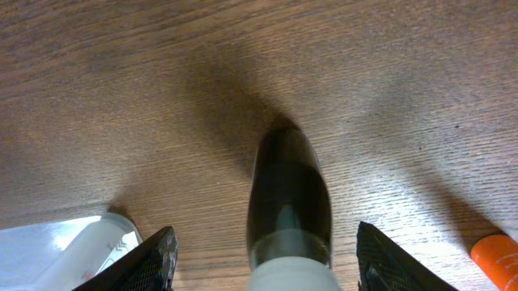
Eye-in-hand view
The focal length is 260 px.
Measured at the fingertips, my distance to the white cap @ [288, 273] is 2.5 centimeters.
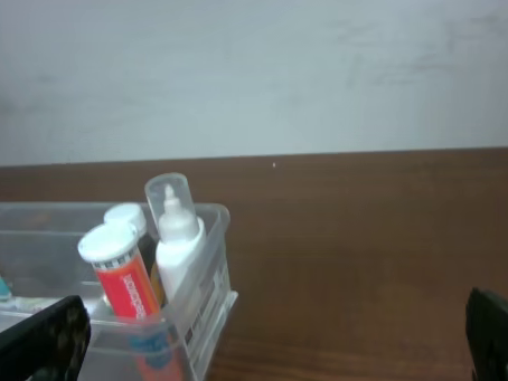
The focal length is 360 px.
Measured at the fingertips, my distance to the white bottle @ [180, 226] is 18.0 centimeters.
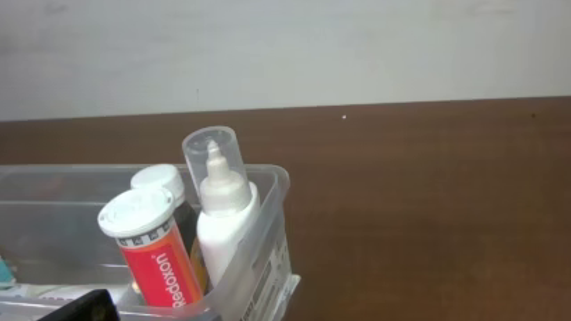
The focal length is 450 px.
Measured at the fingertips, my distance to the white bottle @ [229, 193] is 17.7 centimeters.
